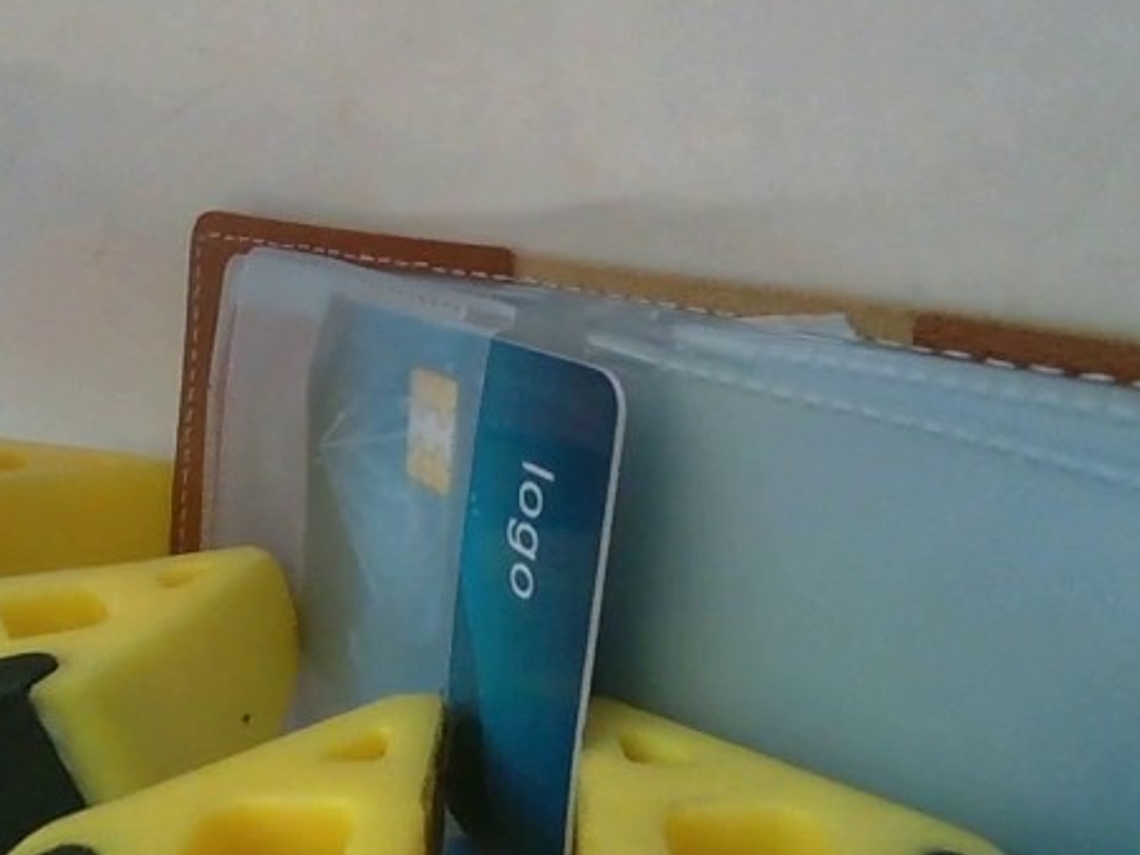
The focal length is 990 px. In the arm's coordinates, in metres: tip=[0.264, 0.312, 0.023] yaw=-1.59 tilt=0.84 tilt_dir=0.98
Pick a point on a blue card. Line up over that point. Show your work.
Blue card: at (540, 490)
Spot straight below the gripper: (508, 745)
Error right in the picture ≈ 0.009 m
Error up in the picture ≈ 0.026 m
Picture right, in the arm's axes = (cos(yaw), sin(yaw)) = (cos(-1.59), sin(-1.59)) = (-0.019, -1.000)
Picture up, in the arm's axes = (-sin(yaw), cos(yaw)) = (1.000, -0.019)
Move = error right * picture right + error up * picture up = 0.009 * (-0.019, -1.000) + 0.026 * (1.000, -0.019) = (0.026, -0.009) m
Goal = tip + move = (0.264, 0.312) + (0.026, -0.009) = (0.290, 0.303) m
Distance to move = sqrt(0.026^2 + (-0.009)^2) = 0.028 m
Lined up already (within 0.02 m)? 0.028 >= 0.02, so no
